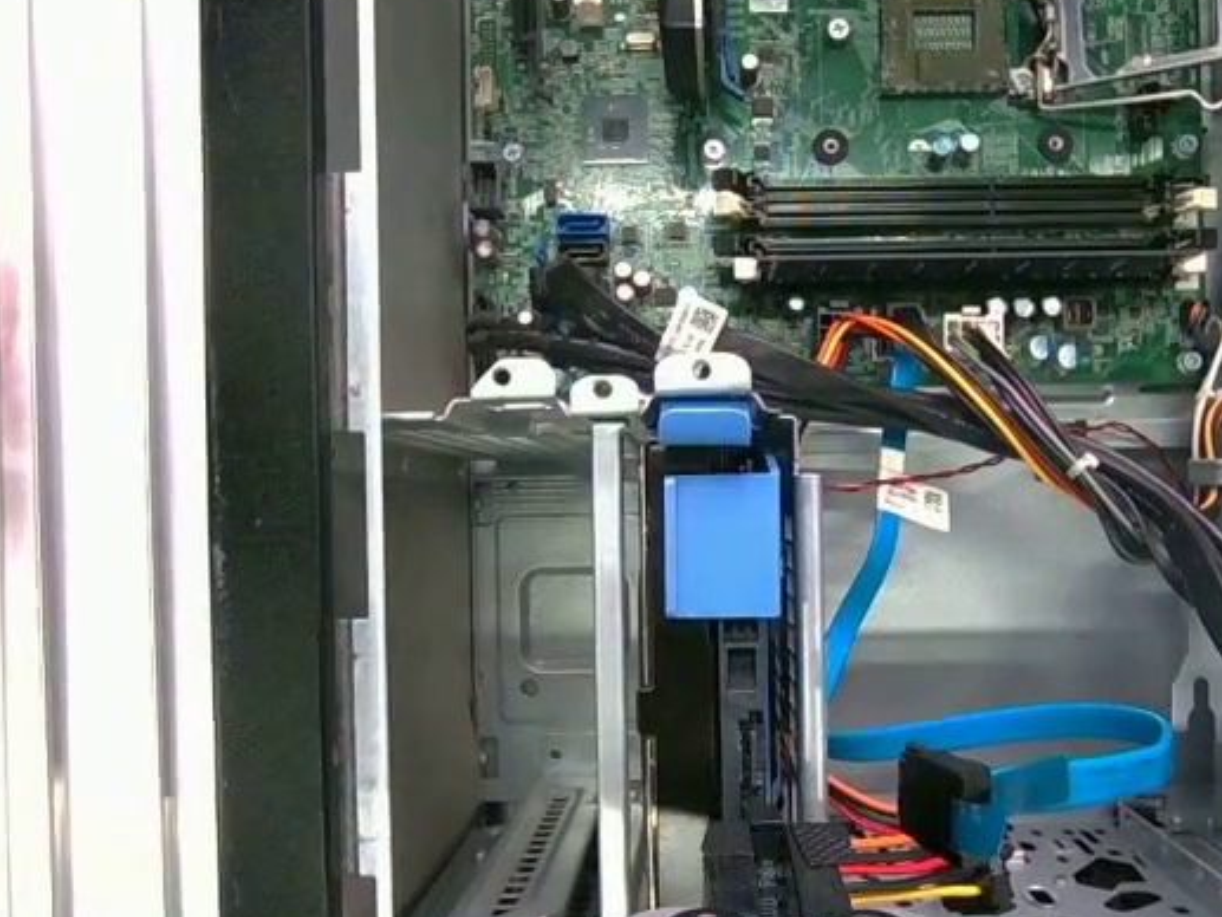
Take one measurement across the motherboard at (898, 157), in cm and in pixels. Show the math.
Physical size ≈ 24.5 cm
Edge pixels: (471, 157), (1204, 157)
Size in pixels = 1204 - 471 = 733 px
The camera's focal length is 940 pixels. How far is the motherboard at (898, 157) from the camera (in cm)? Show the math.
Distance = focal length · physical size / size in pixels = 940 · 24.5 / 733 = 31.4 cm
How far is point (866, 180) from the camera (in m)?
0.309
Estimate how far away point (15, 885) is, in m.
0.331
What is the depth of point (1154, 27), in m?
0.312
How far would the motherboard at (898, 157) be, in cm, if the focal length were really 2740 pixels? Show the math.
Distance = focal length · physical size / size in pixels = 2740 · 24.5 / 733 = 91.6 cm
